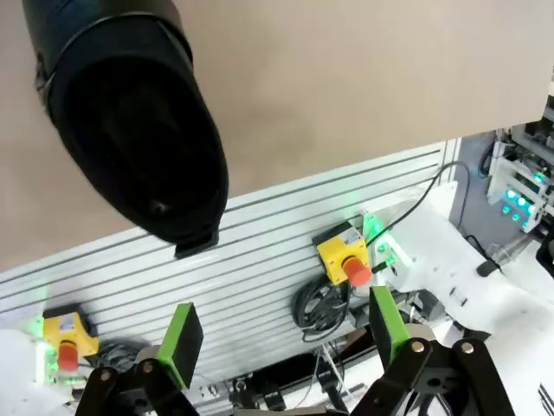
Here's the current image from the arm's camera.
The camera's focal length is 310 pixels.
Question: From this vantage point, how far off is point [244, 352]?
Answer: 0.675 metres

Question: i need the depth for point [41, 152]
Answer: 0.179 metres

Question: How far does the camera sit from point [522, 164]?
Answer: 1.834 metres

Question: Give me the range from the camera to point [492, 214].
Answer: 2.367 metres

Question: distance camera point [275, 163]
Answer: 0.263 metres

